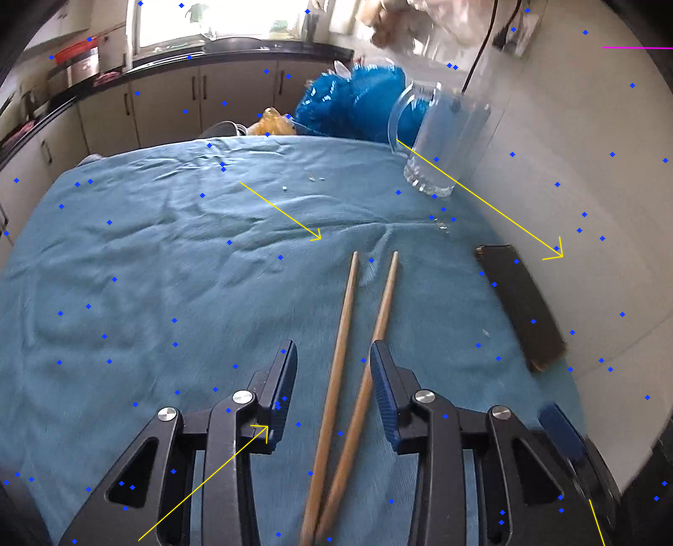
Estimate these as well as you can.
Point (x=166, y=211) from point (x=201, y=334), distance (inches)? Approx. 5.7 inches
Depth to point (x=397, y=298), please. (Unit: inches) Approx. 8.3 inches
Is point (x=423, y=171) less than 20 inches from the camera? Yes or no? Yes
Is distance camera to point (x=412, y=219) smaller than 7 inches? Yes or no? No
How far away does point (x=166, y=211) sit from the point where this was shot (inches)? Approx. 8.5 inches
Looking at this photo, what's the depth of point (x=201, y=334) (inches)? Approx. 6.3 inches
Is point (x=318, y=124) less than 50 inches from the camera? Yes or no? Yes
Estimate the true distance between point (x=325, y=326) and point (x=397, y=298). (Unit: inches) Approx. 2.7 inches
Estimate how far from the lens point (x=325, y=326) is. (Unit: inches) Approx. 7.2 inches
